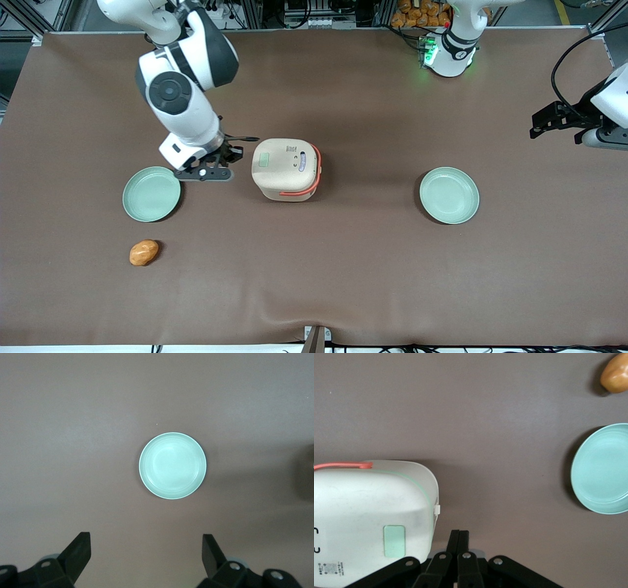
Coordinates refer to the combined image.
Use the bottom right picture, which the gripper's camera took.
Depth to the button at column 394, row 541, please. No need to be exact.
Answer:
9 inches
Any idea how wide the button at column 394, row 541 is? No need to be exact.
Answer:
1 inch
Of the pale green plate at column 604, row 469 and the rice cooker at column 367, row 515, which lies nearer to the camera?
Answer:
the rice cooker
